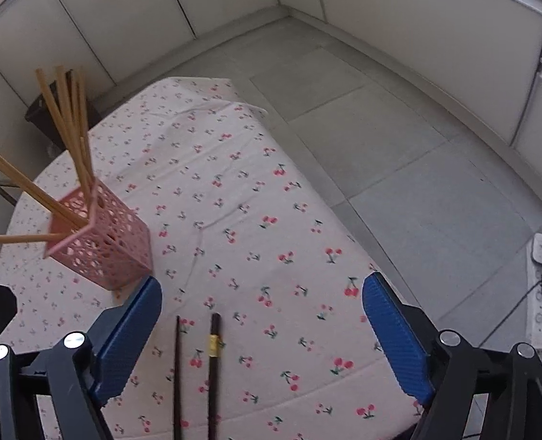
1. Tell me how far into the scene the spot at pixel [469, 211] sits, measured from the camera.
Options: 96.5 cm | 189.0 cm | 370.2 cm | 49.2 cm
49.2 cm
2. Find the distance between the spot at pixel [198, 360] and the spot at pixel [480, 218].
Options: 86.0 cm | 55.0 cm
55.0 cm
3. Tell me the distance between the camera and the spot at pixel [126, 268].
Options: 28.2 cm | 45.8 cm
28.2 cm
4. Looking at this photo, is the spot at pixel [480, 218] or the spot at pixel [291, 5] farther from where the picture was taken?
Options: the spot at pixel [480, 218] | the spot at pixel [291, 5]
the spot at pixel [291, 5]
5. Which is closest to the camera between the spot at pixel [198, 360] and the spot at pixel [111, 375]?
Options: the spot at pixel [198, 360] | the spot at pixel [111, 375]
the spot at pixel [111, 375]
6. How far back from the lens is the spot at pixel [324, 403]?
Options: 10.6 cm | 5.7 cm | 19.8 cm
19.8 cm
